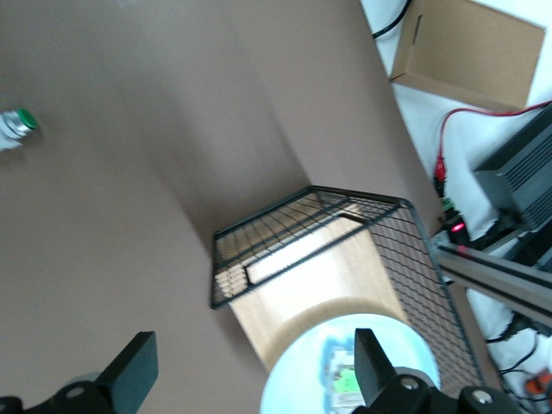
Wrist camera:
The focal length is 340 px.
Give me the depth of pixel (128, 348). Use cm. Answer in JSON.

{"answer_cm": 13.0}

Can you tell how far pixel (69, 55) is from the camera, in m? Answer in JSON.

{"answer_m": 0.405}

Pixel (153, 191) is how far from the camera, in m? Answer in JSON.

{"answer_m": 0.441}

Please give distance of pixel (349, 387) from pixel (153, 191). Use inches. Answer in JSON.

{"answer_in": 12.9}

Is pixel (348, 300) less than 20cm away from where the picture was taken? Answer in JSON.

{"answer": false}

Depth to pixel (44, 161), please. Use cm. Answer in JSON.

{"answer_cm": 41.4}

